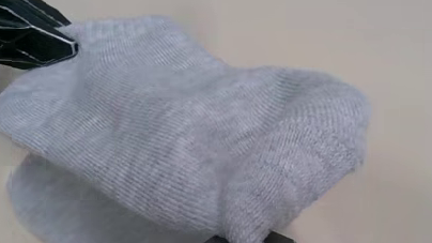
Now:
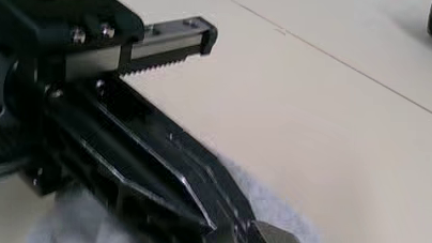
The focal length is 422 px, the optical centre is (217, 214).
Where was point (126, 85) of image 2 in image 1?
moved
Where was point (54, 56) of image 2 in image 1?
moved
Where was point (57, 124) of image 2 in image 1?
moved
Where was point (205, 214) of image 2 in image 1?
moved
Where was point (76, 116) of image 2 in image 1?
moved
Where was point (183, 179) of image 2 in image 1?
moved
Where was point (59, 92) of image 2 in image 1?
moved
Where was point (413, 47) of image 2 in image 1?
out of view
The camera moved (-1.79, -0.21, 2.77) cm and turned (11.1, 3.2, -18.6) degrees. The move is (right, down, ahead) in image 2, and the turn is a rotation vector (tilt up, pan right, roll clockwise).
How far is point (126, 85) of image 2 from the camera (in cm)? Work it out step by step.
In image 1: it moved, so can't triangulate
Depth: about 12.5 cm
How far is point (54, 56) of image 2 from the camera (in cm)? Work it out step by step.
In image 1: it moved, so can't triangulate
Depth: about 10.4 cm
